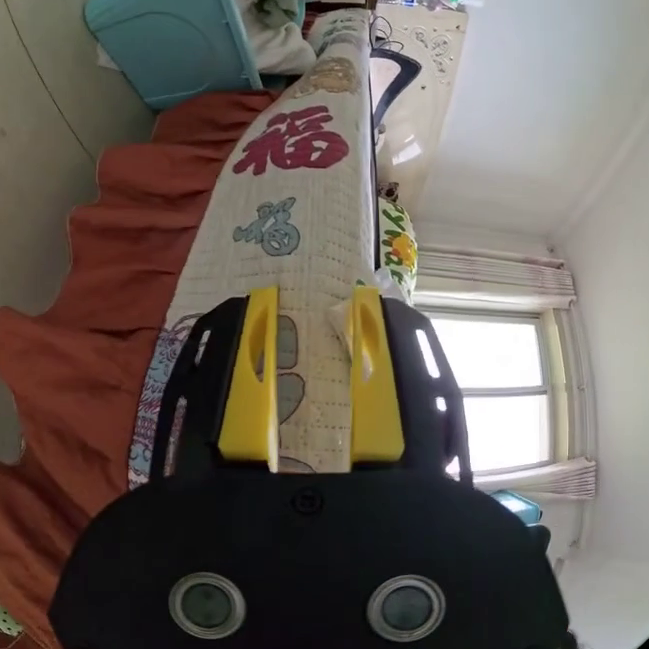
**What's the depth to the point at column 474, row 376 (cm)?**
Approx. 250.8 cm.

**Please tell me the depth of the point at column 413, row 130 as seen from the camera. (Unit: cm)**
Approx. 167.9 cm.

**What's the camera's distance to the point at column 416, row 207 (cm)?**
Approx. 247.7 cm.

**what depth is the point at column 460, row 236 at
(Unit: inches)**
Approx. 102.6 in.

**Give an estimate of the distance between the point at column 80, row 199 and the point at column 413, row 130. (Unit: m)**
Approx. 2.108 m.

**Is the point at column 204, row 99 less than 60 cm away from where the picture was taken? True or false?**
True.

